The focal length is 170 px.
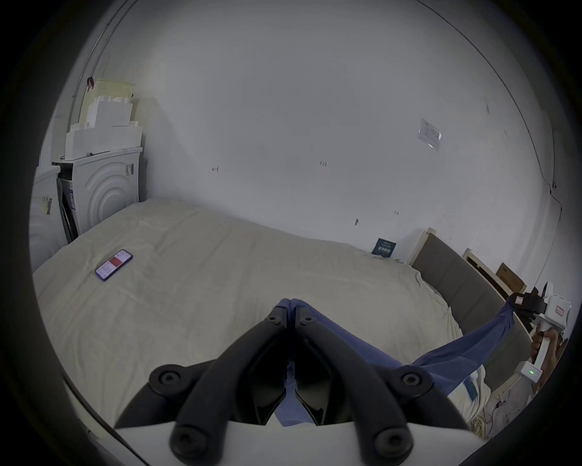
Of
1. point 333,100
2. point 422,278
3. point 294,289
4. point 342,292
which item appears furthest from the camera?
point 422,278

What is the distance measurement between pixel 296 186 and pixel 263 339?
1.007m

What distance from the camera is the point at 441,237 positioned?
1.132 meters

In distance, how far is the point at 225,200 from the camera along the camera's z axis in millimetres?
1064

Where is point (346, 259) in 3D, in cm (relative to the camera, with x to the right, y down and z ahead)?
(32.2, 15.0, 96.0)

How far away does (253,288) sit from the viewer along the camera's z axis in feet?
1.876

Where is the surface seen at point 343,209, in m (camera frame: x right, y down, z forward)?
(0.339, -0.154, 1.073)

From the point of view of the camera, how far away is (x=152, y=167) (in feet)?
3.134

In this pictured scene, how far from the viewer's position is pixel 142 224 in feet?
2.130

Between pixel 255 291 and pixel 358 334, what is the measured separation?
0.388 metres

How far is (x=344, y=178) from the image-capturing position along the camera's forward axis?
0.987 m

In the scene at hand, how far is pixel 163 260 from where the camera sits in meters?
0.525

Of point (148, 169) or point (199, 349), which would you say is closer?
point (199, 349)

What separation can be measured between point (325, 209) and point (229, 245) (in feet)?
2.068

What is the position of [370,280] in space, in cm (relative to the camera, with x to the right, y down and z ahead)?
(41.0, 24.2, 81.0)

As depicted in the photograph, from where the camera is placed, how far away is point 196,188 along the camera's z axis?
1.030 m

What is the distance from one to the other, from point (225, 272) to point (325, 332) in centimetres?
58.8

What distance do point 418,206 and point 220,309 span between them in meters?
1.356

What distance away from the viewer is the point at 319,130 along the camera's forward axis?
871mm

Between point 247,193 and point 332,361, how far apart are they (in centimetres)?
107.4

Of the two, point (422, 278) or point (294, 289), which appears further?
point (422, 278)

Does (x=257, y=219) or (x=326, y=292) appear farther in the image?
(x=257, y=219)

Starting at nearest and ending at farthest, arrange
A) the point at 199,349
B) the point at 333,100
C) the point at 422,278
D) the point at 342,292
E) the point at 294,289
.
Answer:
the point at 199,349 → the point at 294,289 → the point at 342,292 → the point at 333,100 → the point at 422,278
